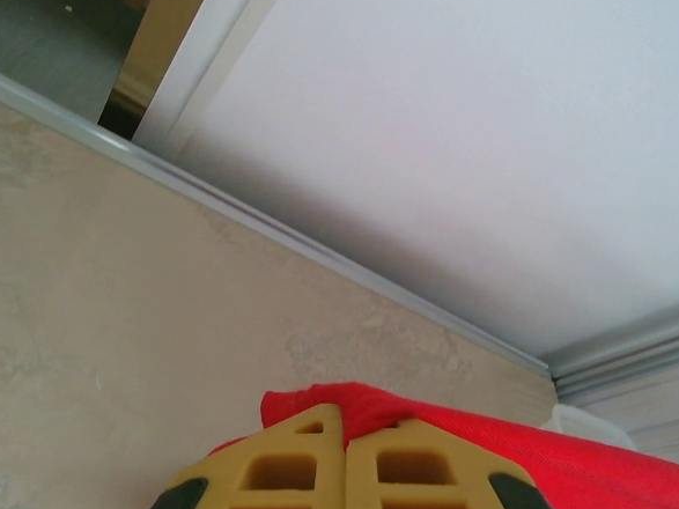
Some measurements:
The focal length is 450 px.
Report the depth value at the spot at (60, 293). (in cm) Roughly is fine. Don't use digits.
Forty-two centimetres.
Report the depth value at the spot at (551, 286). (in cm) Roughly is fine. Don't use digits.
Eighty-five centimetres.
Report the depth value at the spot at (615, 71). (in cm) Roughly is fine. Don't use digits.
Fifty-three centimetres.
Report the depth value at the spot at (592, 384). (in cm) Roughly is fine. Don't use digits.
Ninety-five centimetres.
Report the depth value at the spot at (596, 133). (in cm) Roughly is fine. Don't use digits.
Fifty-nine centimetres.
Report the depth value at the spot at (515, 262). (in cm) Roughly is fine. Don't use digits.
Eighty centimetres.
How far away from the viewer does the spot at (478, 170) sit? (in cm) Roughly is fine. Don't use digits.
Sixty-five centimetres.
How far is the spot at (596, 133) from the spot at (592, 384)? (in cm) Roughly is fine. Don't use digits.
Sixty centimetres.
